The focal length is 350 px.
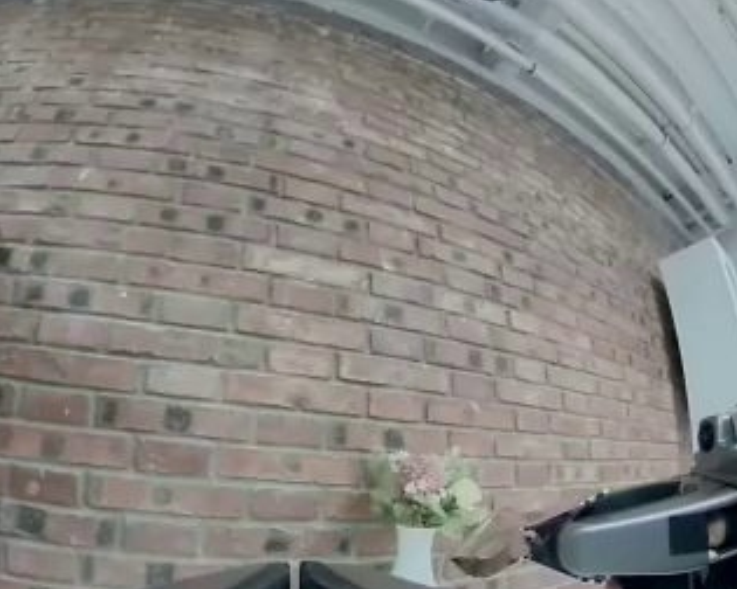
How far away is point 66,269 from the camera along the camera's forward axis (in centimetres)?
46.3

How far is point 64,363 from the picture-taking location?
0.402 m

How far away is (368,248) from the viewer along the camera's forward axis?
75.2 cm

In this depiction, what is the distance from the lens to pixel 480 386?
2.437 ft

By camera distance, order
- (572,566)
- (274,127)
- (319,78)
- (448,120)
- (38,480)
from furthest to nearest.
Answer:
(448,120) → (319,78) → (274,127) → (38,480) → (572,566)

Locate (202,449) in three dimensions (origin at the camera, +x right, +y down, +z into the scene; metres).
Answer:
(-0.243, 0.224, 0.445)

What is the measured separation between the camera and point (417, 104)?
1104 mm

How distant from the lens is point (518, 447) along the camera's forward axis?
2.397 feet

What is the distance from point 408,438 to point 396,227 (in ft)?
1.487

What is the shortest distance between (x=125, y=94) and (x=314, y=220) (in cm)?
53.0

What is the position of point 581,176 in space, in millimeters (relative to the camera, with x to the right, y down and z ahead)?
(914, -535, 1500)

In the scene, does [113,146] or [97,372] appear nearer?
[97,372]

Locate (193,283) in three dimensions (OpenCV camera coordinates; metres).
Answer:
(-0.289, -0.028, 0.551)

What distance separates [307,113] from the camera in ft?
2.830

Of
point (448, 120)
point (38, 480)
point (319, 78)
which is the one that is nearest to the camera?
point (38, 480)

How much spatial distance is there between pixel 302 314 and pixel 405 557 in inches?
17.13

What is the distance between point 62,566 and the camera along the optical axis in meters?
0.273

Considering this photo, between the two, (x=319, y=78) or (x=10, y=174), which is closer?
(x=10, y=174)

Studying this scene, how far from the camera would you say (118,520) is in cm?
34.4

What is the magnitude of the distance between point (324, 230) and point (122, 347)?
43.6 cm

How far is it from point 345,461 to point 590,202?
4.807ft

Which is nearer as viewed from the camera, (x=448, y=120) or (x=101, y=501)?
(x=101, y=501)

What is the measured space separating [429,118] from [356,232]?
22.59 inches
